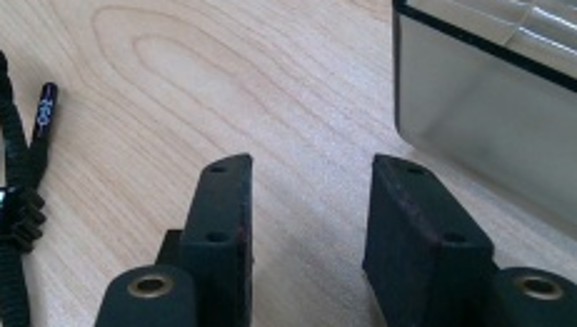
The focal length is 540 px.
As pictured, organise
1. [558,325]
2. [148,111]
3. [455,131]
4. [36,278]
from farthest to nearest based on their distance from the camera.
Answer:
[148,111], [36,278], [455,131], [558,325]

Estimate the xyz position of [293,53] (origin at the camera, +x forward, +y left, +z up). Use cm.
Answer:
(14.5, -0.1, 2.9)

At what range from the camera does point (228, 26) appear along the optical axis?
15.5 cm

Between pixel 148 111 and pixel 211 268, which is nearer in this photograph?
pixel 211 268

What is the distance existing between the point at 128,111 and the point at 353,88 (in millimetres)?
59

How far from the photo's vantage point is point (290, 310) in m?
0.107

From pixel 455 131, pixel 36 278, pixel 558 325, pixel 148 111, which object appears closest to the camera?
pixel 558 325

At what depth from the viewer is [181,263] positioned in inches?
2.83

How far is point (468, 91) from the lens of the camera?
8.7 cm

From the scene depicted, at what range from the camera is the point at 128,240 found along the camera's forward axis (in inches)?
4.77

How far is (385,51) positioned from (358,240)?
53 mm

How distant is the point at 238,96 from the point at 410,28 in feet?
0.209

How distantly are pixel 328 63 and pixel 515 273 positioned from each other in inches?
3.29

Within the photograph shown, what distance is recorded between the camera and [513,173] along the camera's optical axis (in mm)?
99

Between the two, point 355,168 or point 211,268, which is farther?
point 355,168

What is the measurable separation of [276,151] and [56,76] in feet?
0.238

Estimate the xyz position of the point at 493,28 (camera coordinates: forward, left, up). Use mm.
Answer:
(127, -47, 31)

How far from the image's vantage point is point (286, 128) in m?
0.132

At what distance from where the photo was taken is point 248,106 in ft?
0.451

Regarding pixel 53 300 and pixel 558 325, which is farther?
pixel 53 300

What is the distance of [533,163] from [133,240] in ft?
0.273

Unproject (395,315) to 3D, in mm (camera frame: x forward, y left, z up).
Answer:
(83, -16, -24)

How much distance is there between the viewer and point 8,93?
13.0cm
